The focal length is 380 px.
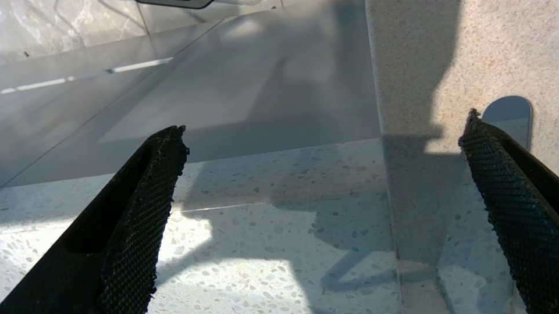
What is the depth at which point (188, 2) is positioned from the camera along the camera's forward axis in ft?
2.286

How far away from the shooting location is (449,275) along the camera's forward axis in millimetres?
155

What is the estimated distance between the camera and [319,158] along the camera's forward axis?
6.64 inches

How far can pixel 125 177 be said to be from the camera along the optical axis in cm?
9.6

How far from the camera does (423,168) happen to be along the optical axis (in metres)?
0.130

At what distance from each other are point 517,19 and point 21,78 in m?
0.806

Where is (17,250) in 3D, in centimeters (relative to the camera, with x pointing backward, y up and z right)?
(-18.2, -4.5, -12.6)

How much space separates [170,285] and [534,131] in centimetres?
16.4

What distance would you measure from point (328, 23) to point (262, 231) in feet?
1.484

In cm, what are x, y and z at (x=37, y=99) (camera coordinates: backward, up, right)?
(-50.8, 7.8, -32.6)

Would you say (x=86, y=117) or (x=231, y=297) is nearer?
(x=231, y=297)

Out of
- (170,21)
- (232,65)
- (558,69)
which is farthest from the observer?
(170,21)

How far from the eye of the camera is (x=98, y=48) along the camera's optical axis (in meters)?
0.834

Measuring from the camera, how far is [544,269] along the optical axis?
0.255 ft

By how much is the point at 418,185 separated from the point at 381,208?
1.8 cm

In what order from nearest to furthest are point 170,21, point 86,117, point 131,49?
point 86,117 → point 131,49 → point 170,21

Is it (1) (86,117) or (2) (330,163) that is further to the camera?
(1) (86,117)

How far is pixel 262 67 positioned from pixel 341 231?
11.31 inches

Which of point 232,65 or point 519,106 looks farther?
point 232,65

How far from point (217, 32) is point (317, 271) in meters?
0.601

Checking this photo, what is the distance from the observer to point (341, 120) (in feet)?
0.826

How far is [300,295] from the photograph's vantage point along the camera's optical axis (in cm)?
17.3

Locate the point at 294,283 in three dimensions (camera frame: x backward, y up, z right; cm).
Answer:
(-17.0, -5.7, 0.6)
